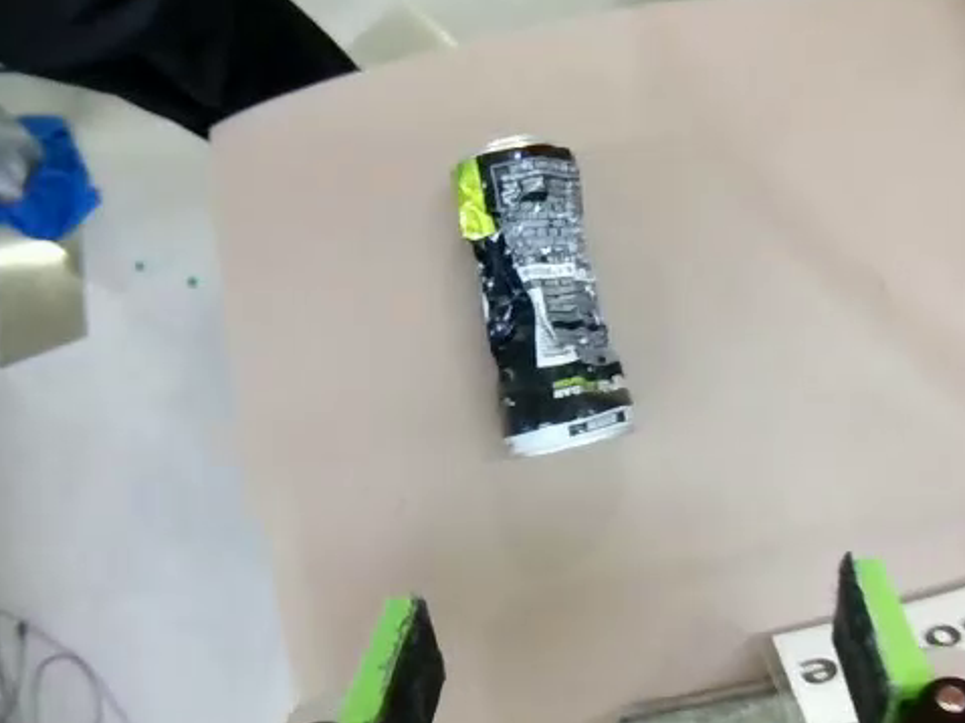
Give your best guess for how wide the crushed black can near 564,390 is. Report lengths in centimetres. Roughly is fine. Approx. 5 cm
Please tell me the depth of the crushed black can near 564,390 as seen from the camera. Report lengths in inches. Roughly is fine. Approx. 11 in
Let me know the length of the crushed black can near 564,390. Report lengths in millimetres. Approx. 128 mm
